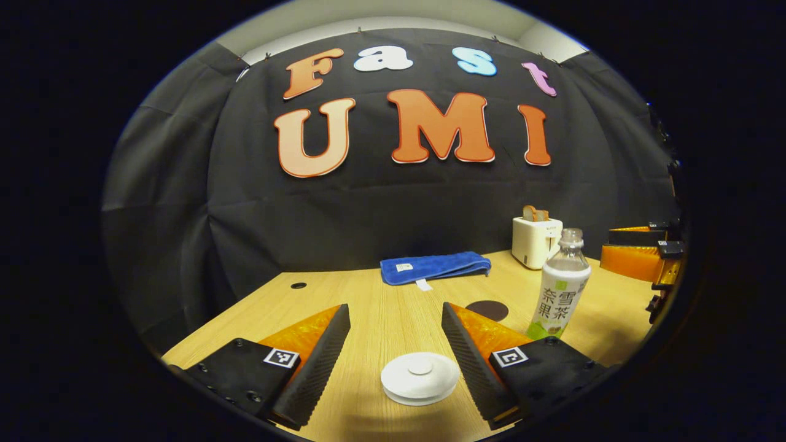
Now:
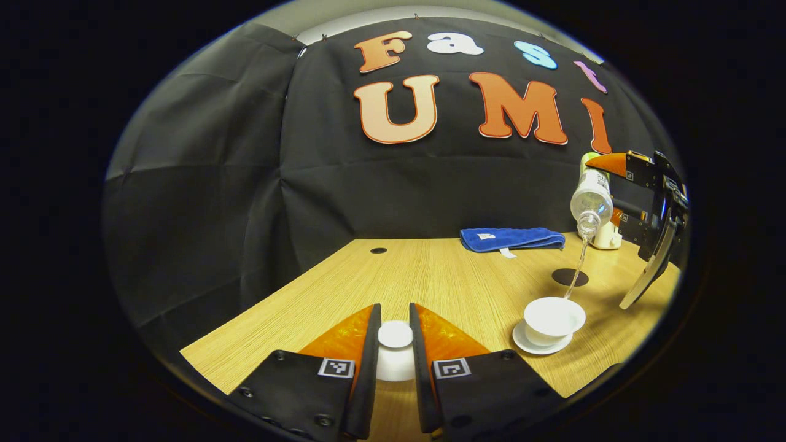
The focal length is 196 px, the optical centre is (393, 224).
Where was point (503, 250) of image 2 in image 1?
[420, 282]
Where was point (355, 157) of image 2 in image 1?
[273, 191]
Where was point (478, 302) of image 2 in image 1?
[371, 345]
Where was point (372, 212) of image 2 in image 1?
[292, 246]
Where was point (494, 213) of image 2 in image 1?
[417, 240]
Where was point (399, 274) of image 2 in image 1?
[307, 312]
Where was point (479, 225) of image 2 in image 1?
[401, 254]
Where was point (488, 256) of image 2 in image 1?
[402, 290]
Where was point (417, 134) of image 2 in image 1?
[329, 165]
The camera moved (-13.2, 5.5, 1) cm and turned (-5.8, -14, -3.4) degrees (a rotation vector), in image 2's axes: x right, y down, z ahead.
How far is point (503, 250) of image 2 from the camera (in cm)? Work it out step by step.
Match in image 1: (420, 282)
Lens distortion: too large to triangulate
Depth by eye ~ 53.9 cm
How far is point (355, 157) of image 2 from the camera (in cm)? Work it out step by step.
Match in image 1: (273, 191)
Lens distortion: too large to triangulate
Depth by eye ~ 66.9 cm
